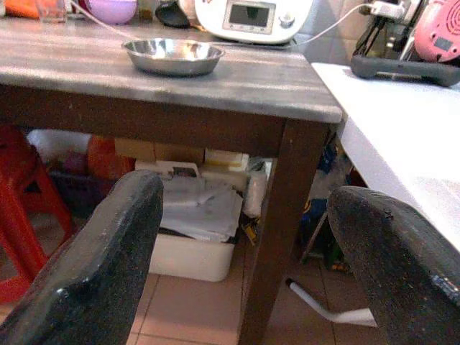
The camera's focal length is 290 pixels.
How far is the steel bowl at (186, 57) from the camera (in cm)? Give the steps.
Real size ≈ 13.3 cm
Opposite edges: (128, 54), (218, 60)
Size in the image = √((218 − 128)² + (60 − 54)²) = 90 px
Depth = focal length × real size ÷ size in the image = 290 × 13.3 ÷ 90 = 42.9 cm
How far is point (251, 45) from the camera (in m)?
0.733
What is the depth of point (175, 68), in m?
0.417
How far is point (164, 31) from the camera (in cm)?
81.3
